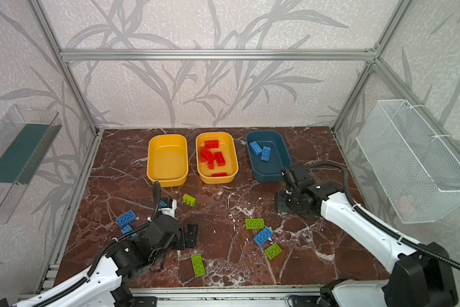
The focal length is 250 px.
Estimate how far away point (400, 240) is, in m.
0.46
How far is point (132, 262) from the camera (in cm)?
55.4
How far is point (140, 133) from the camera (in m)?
1.22
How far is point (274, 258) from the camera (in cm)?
84.1
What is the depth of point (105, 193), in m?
1.01
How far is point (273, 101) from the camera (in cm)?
116.6
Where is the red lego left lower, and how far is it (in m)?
(213, 143), 1.146 m
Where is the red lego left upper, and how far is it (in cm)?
(219, 156), 109.9 cm
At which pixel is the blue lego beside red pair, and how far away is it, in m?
(257, 150), 1.125 m
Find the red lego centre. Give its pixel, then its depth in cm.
(204, 152), 107.4 cm
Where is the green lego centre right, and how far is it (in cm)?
(251, 223), 91.1 cm
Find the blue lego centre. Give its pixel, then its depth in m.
(262, 236), 0.880 m
